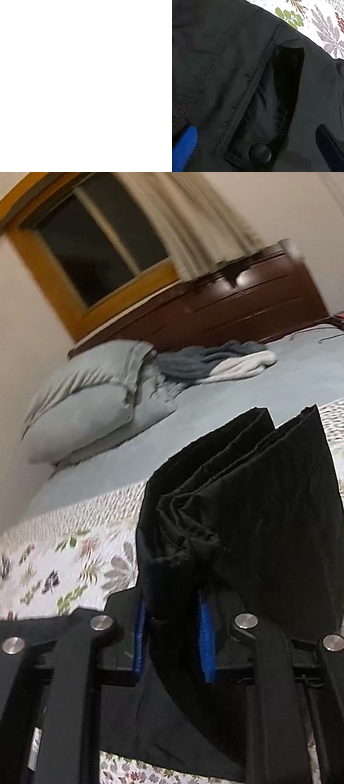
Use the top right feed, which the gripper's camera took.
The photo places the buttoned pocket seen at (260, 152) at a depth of 12 cm.
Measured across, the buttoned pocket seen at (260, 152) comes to 5 cm.
